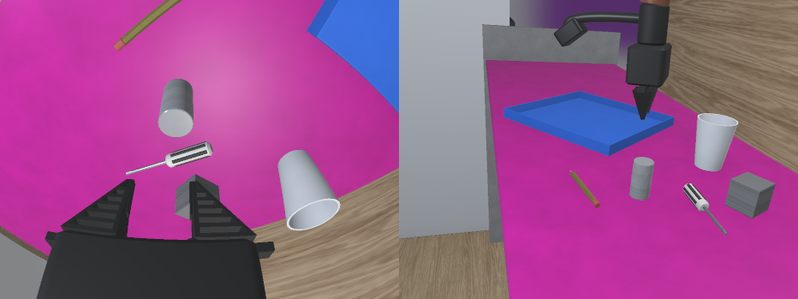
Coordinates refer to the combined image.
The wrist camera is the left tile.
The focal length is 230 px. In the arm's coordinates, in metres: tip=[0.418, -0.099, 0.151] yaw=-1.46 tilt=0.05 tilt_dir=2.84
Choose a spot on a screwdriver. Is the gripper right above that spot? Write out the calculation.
Screwdriver: pixel (182, 156)
Going straight down, the gripper lands at: (169, 116)
Offset right in the image ≈ 0.014 m
Offset up in the image ≈ -0.093 m
Image right, in the arm's axes = (cos(yaw), sin(yaw)) = (cos(-1.46), sin(-1.46)) = (0.111, -0.994)
Image up, in the arm's axes = (-sin(yaw), cos(yaw)) = (0.994, 0.111)
Move = offset right × image right + offset up × image up = 0.014 × (0.111, -0.994) + (-0.093) × (0.994, 0.111) = (-0.091, -0.024) m
New position = tip + move = (0.418, -0.099) + (-0.091, -0.024) = (0.327, -0.123) m
Distance to move = √((-0.091)² + (-0.024)²) = 0.094 m
Lined up (within 0.02 m)? 0.094 ≥ 0.02, so no
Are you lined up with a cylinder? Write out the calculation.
Cylinder: pixel (176, 109)
Going straight down, the gripper lands at: (169, 116)
Offset right in the image ≈ 0.006 m
Offset up in the image ≈ 0.007 m
Image right, in the arm's axes = (cos(yaw), sin(yaw)) = (cos(-1.46), sin(-1.46)) = (0.111, -0.994)
Image up, in the arm's axes = (-sin(yaw), cos(yaw)) = (0.994, 0.111)
Move = offset right × image right + offset up × image up = 0.006 × (0.111, -0.994) + 0.007 × (0.994, 0.111) = (0.008, -0.005) m
New position = tip + move = (0.418, -0.099) + (0.008, -0.005) = (0.426, -0.104) m
Distance to move = √(0.008² + (-0.005)²) = 0.009 m
Lined up (within 0.02 m)? 0.009 < 0.02, so yes
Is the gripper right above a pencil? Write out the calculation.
Pencil: pixel (161, 10)
Going straight down, the gripper lands at: (169, 116)
Offset right in the image ≈ -0.012 m
Offset up in the image ≈ 0.083 m
Image right, in the arm's axes = (cos(yaw), sin(yaw)) = (cos(-1.46), sin(-1.46)) = (0.111, -0.994)
Image up, in the arm's axes = (-sin(yaw), cos(yaw)) = (0.994, 0.111)
Move = offset right × image right + offset up × image up = -0.012 × (0.111, -0.994) + 0.083 × (0.994, 0.111) = (0.081, 0.021) m
New position = tip + move = (0.418, -0.099) + (0.081, 0.021) = (0.499, -0.078) m
Distance to move = √(0.081² + 0.021²) = 0.084 m
Lined up (within 0.02 m)? 0.084 ≥ 0.02, so no
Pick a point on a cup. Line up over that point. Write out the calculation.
Cup: pixel (305, 192)
Going straight down, the gripper lands at: (169, 116)
Offset right in the image ≈ 0.162 m
Offset up in the image ≈ -0.087 m
Image right, in the arm's axes = (cos(yaw), sin(yaw)) = (cos(-1.46), sin(-1.46)) = (0.111, -0.994)
Image up, in the arm's axes = (-sin(yaw), cos(yaw)) = (0.994, 0.111)
Move = offset right × image right + offset up × image up = 0.162 × (0.111, -0.994) + (-0.087) × (0.994, 0.111) = (-0.068, -0.171) m
New position = tip + move = (0.418, -0.099) + (-0.068, -0.171) = (0.350, -0.270) m
Distance to move = √((-0.068)² + (-0.171)²) = 0.184 m
Lined up to begin with (within 0.02 m)? 0.184 ≥ 0.02, so no
